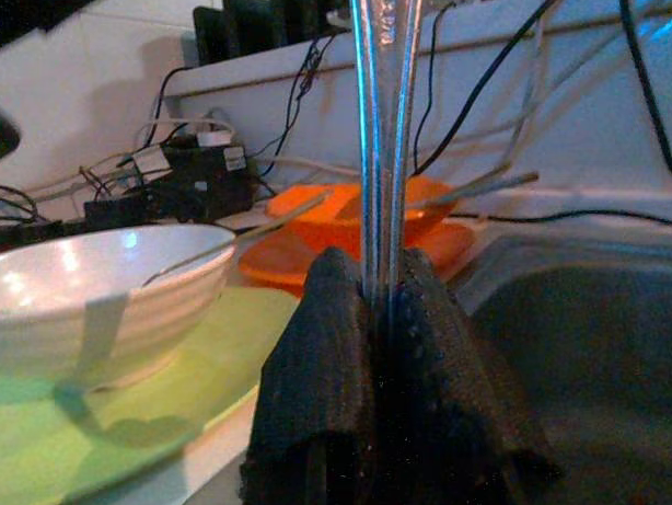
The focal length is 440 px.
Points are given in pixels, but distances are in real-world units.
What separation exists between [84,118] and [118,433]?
25.83 inches

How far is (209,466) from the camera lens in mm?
180

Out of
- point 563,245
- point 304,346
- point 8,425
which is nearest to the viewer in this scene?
point 304,346

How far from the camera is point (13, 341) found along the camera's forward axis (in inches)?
6.97

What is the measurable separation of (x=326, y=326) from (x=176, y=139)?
69.2 cm

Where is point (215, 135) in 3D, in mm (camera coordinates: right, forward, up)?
(-187, 670, 180)

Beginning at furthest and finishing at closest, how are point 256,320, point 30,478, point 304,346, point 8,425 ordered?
point 256,320 → point 8,425 → point 30,478 → point 304,346

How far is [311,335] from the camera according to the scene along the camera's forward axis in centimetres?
6.6

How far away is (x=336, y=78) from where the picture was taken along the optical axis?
1.931ft

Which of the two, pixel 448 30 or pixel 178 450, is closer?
pixel 178 450

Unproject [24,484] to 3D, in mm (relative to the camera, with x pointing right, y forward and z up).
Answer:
(-117, 165, -88)

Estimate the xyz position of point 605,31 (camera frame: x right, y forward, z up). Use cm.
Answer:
(24.5, 39.6, 20.1)

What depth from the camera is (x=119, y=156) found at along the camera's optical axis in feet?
2.389

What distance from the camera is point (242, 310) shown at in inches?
11.44

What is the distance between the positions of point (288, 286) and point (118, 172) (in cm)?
51.4

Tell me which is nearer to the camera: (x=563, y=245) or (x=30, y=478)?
(x=30, y=478)

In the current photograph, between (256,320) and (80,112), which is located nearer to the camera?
(256,320)

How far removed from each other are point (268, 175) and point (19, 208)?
366 mm

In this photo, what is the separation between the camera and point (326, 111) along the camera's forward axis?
2.011 feet

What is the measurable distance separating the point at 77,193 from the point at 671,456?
2.668ft

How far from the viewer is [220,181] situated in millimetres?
655

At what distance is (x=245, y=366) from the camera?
0.235 metres

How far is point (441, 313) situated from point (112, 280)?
10.35 inches
